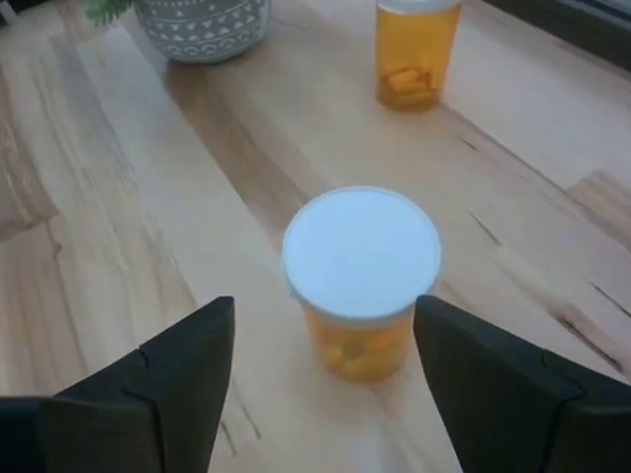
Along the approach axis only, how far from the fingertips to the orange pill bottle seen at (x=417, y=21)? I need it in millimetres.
132 mm.
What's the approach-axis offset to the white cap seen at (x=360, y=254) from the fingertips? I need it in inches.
0.5 in.
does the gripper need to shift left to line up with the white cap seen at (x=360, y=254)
No.
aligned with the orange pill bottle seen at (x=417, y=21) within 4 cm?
No.
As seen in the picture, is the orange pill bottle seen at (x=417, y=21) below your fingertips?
No.
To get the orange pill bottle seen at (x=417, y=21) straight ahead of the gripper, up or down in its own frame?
Up.
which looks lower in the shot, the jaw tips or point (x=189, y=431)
Point (x=189, y=431).
